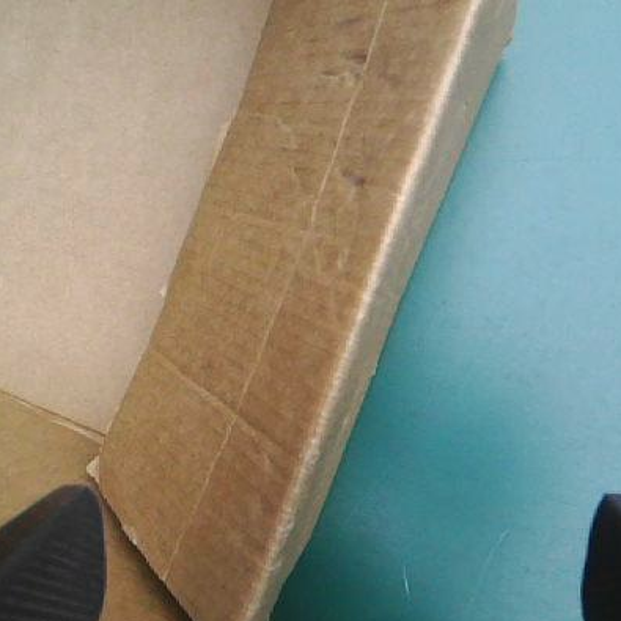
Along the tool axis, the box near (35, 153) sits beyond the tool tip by 0.185 m.
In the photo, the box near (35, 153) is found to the left of the gripper.
